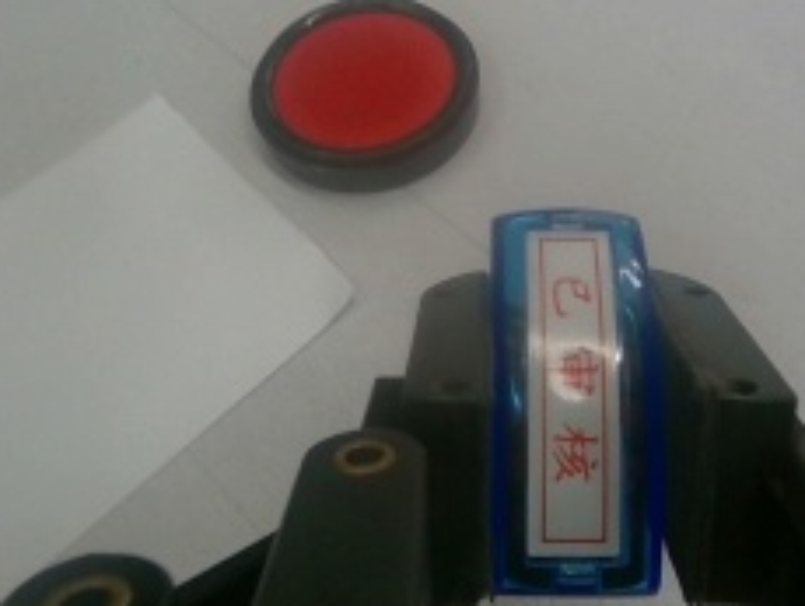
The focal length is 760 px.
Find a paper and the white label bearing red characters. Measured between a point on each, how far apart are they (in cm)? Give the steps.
Paper: at (19, 401), depth ~ 20.0 cm
White label bearing red characters: at (579, 422), depth ~ 8.9 cm
Gap in the image plane ~ 13.6 cm
Depth gap = 20.0 - 8.9 = 11.1 cm
Straight-line distance = sqrt(gap in the image plane**2 + depth gap**2) = sqrt(13.6**2 + 11.1**2) = 17.6 cm
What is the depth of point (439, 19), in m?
0.238
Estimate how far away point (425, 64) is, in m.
0.230
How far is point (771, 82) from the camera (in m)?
0.236
